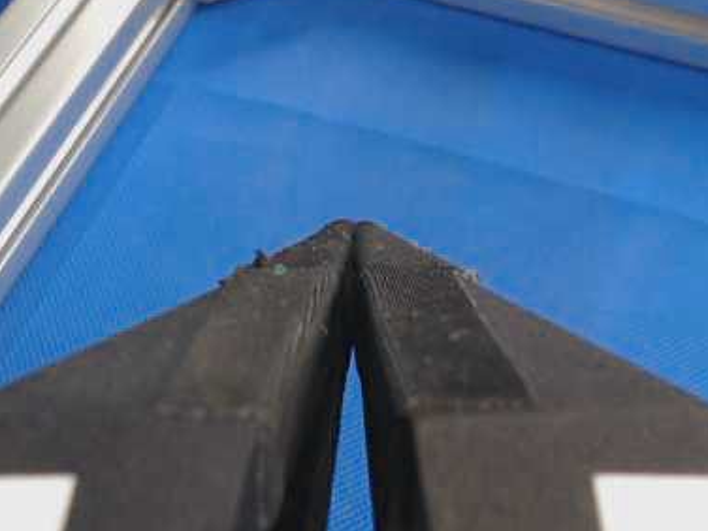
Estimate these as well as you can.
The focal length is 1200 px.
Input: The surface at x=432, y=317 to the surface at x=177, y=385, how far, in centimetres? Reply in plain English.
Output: Around 2.8 centimetres, point to point.
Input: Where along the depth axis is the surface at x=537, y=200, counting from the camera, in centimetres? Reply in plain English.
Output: Roughly 29.5 centimetres.
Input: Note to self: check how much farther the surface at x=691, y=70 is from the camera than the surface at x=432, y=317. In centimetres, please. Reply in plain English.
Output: Just about 22.3 centimetres.
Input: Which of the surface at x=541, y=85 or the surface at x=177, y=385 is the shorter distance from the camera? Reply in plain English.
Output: The nearer one is the surface at x=177, y=385.
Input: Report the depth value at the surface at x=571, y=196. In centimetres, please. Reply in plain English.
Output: Estimated at 29.7 centimetres.
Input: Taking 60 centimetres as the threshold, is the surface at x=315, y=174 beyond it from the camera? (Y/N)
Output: N
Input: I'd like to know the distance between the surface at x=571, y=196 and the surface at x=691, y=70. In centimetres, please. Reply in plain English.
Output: My estimate is 6.1 centimetres.
